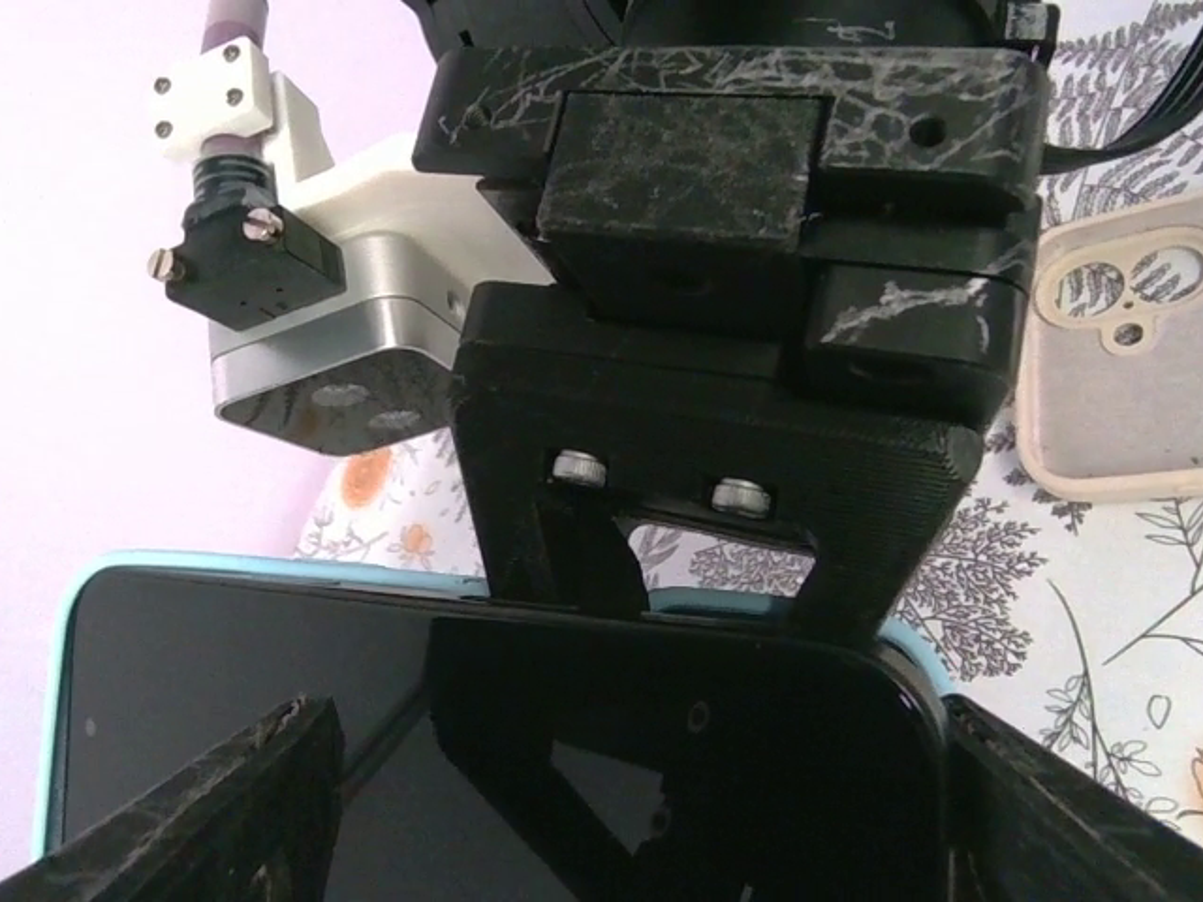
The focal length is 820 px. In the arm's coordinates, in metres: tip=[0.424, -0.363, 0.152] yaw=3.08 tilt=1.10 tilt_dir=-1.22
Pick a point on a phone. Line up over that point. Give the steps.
Phone: at (728, 731)
Spot straight below the gripper: (991, 821)
Gap right in the picture ≈ 0.010 m (as if seen from straight overhead; perspective puts the point's pixel left of the landing spot)
Gap up in the picture ≈ 0.001 m
Picture right, in the arm's axes = (cos(yaw), sin(yaw)) = (cos(3.08), sin(3.08)) = (-0.998, 0.062)
Picture up, in the arm's axes = (-sin(yaw), cos(yaw)) = (-0.062, -0.998)
Move = gap right × picture right + gap up × picture up = 0.010 × (-0.998, 0.062) + 0.001 × (-0.062, -0.998) = (-0.010, 0.000) m
Target = tip + move = (0.424, -0.363) + (-0.010, 0.000) = (0.414, -0.363) m
Length of the move = √((-0.010)² + 0.000²) = 0.010 m
Already lined up (within 0.02 m)? 0.010 < 0.02, so yes
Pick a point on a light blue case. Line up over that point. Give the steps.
Light blue case: at (378, 581)
Spot straight below the gripper: (991, 821)
Gap right in the picture ≈ -0.035 m
Gap up in the picture ≈ 0.025 m
Picture right, in the arm's axes = (cos(yaw), sin(yaw)) = (cos(3.08), sin(3.08)) = (-0.998, 0.062)
Picture up, in the arm's axes = (-sin(yaw), cos(yaw)) = (-0.062, -0.998)
Move = gap right × picture right + gap up × picture up = -0.035 × (-0.998, 0.062) + 0.025 × (-0.062, -0.998) = (0.033, -0.027) m
Target = tip + move = (0.424, -0.363) + (0.033, -0.027) = (0.457, -0.390) m
Length of the move = √(0.033² + (-0.027)²) = 0.043 m
Already lined up (within 0.02 m)? 0.043 ≥ 0.02, so no
